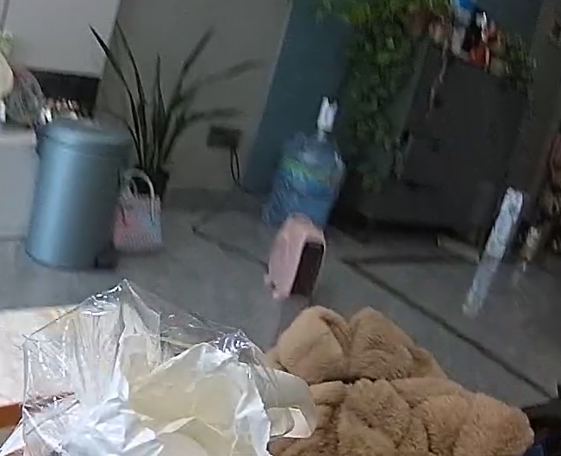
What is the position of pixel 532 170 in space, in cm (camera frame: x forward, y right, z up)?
(416.3, 172.4, 42.6)

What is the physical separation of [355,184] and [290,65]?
2.006 feet

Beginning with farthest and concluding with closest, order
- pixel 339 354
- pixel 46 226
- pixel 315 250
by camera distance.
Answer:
pixel 315 250
pixel 46 226
pixel 339 354

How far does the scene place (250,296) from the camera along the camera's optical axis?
1917mm

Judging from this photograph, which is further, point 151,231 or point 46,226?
point 151,231

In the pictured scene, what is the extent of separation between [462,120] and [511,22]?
99.5cm

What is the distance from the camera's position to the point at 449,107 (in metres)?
2.87

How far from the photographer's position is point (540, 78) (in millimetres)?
3875

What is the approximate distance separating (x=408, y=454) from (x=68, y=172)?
5.148ft

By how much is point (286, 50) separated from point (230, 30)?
28.6 cm

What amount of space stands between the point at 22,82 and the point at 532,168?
343.8 centimetres

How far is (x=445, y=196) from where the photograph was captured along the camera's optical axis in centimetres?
318.0

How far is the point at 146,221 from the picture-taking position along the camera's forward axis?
1914mm

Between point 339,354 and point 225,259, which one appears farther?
point 225,259

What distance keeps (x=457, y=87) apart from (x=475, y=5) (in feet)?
1.90

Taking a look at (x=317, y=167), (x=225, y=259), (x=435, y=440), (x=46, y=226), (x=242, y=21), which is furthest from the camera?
(x=317, y=167)

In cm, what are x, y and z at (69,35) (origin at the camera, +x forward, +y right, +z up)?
(190.1, -63.9, 62.3)

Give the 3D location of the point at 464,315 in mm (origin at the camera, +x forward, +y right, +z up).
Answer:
(2367, 703, -313)

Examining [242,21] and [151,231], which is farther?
[242,21]

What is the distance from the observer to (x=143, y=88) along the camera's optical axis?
2151mm

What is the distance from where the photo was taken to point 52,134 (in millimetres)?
1620

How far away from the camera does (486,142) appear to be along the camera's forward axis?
3254 millimetres

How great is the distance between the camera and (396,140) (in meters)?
2.73
